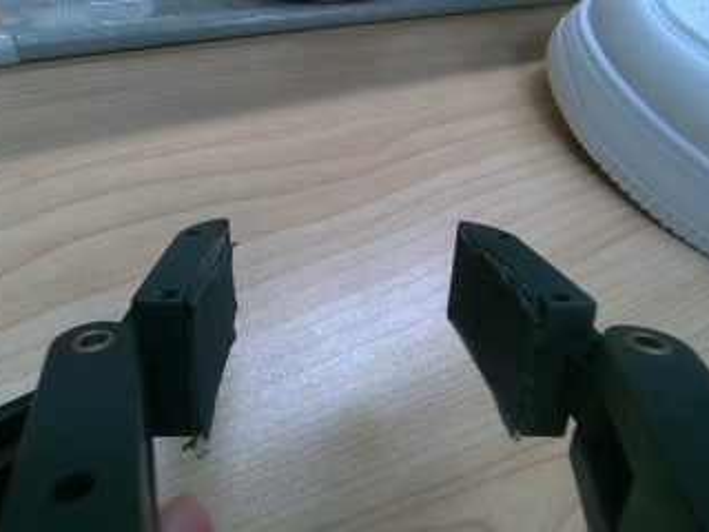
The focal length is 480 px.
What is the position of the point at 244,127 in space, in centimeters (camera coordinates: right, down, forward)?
(-4.1, -5.1, 17.4)

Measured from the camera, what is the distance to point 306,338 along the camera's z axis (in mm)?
137

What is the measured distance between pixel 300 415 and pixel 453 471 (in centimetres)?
4.2

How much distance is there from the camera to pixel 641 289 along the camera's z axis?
18.4 cm

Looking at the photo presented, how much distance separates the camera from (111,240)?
135mm

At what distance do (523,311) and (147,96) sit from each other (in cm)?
15.2

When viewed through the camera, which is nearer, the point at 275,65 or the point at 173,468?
the point at 173,468

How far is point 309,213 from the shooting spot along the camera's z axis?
161 mm

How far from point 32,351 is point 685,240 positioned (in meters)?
0.233

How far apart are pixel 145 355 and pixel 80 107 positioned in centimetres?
12.3

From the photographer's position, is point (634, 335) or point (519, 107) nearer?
point (634, 335)

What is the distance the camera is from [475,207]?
7.23 inches

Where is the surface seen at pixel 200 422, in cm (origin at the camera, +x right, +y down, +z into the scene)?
(-2.7, 2.7, 8.1)

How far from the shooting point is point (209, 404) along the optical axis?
86 mm

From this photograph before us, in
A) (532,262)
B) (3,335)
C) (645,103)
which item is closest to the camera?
(532,262)

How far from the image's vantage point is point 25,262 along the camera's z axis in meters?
0.124

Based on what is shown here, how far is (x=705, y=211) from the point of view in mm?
192

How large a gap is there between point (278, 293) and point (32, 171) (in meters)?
0.086

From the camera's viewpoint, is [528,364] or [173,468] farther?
[173,468]

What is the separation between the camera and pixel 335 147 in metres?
0.181

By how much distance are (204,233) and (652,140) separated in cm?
17.6

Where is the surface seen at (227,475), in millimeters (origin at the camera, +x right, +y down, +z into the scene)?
(-31, 50, 112)

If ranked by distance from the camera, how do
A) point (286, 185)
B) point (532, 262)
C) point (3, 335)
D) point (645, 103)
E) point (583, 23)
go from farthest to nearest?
point (583, 23) > point (645, 103) > point (286, 185) > point (3, 335) > point (532, 262)
